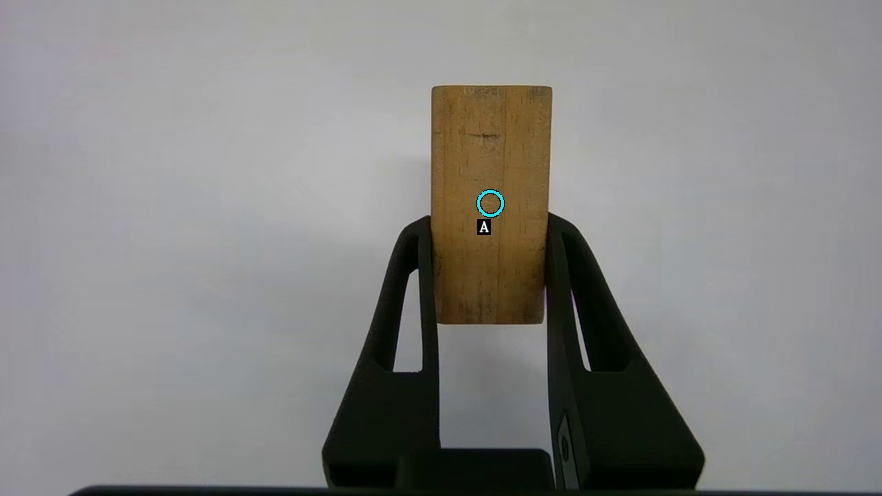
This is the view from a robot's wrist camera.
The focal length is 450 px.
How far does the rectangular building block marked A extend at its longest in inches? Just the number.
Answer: 2.6
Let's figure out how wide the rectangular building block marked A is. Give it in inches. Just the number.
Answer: 1.2
